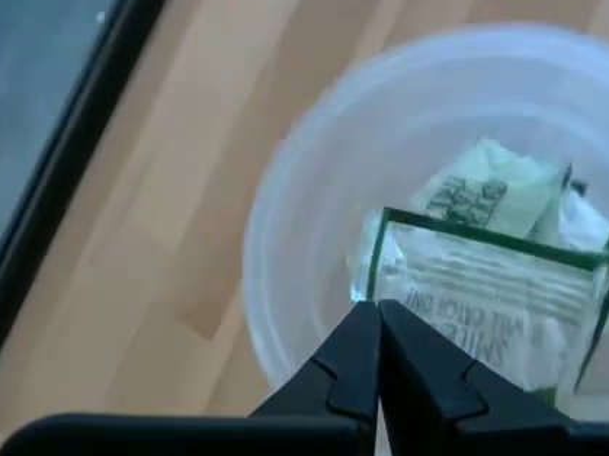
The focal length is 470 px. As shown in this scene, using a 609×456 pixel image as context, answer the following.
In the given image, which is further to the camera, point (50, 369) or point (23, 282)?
point (23, 282)

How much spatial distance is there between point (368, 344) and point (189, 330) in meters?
0.169

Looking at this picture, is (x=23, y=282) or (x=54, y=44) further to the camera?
(x=54, y=44)

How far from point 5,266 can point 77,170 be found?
0.074 metres

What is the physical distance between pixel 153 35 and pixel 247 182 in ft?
0.440

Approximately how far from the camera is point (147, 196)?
27.0 centimetres

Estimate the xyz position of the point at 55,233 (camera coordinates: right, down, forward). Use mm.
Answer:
(-157, 3, 300)

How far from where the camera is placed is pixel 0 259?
0.977 ft

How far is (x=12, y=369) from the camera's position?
0.286 m

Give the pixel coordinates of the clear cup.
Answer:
(496, 224)

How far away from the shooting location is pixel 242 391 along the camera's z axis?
0.695 feet

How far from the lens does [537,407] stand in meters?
0.060

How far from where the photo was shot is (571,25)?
0.607ft

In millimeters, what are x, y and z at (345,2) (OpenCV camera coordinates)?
(21, -113, 239)

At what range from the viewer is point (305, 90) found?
23.7 centimetres

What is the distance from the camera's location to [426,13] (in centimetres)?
21.6

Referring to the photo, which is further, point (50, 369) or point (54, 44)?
point (54, 44)

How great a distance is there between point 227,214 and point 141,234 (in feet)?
0.190
